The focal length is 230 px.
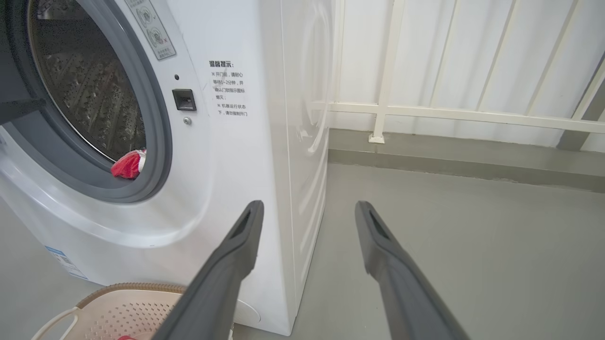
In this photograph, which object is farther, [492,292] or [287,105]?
[492,292]

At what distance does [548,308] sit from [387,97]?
88.7cm

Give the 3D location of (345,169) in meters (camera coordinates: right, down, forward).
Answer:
(0.203, -0.090, 1.058)

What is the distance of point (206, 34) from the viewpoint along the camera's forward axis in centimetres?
18.4

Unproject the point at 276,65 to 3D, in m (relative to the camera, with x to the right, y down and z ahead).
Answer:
(-0.023, -0.114, 0.211)

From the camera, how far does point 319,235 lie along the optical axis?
71.4 cm

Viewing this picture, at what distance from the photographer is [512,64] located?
916 mm

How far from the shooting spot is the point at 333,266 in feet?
2.05

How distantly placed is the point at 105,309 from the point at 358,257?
1.895 ft

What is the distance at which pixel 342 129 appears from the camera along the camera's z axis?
4.084 feet

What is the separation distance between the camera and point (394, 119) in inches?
46.68

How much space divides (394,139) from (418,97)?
0.21 meters

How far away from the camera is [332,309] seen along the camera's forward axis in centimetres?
52.7

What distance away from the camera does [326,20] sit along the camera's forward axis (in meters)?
0.42

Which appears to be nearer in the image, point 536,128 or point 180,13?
point 180,13

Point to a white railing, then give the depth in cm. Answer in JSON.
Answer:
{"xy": [388, 108], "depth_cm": 105.8}

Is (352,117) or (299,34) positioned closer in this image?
(299,34)

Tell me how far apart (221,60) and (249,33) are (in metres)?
0.03
